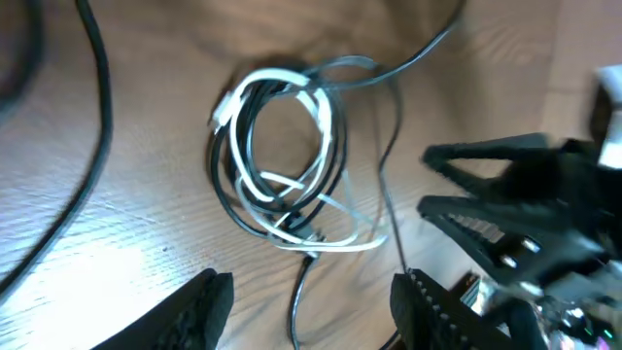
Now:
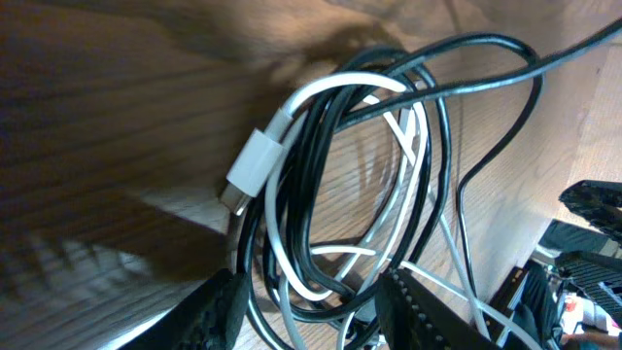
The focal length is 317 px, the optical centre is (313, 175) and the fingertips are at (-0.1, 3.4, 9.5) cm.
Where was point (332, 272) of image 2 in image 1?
[275, 196]
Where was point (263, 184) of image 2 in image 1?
[228, 119]
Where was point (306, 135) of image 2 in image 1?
[251, 99]
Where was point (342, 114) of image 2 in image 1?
[270, 91]
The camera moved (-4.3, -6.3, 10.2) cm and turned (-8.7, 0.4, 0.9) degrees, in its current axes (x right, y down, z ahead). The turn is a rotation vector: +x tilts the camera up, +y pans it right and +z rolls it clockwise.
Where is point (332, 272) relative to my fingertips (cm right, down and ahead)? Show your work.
Match in image 1: (275, 196)
Lens distortion: small
Without the rotation = (275, 196) rotated by (8.7, -0.4, -0.9) degrees = (273, 148)
Parallax in y = 148 - 272 = -124 px
Pixels from centre = 148 - 175 = -27 px
Depth = (focal length × move down - pixels from centre × move ahead) / parallax = (317 × (-6.3) - (-27) × 10.2) / (-124) = (-1997.1 - (-275.4)) / (-124) = -1721.7 / (-124) = 13.9 cm
Right of the camera = (x - centre x) × depth / focal length = (332 - 313) × 13.9 / 317 = 0.8 cm
Down from the camera = (y - centre y) × depth / focal length = (272 - 175) × 13.9 / 317 = 4.3 cm
From the fingertips = (right, down, depth) - fingertips = (0.8, 4.3, 13.9) - (-0.1, 3.4, 9.5) = (0.9, 0.9, 4.4) cm
If I closed now, would that point be between the fingertips? no
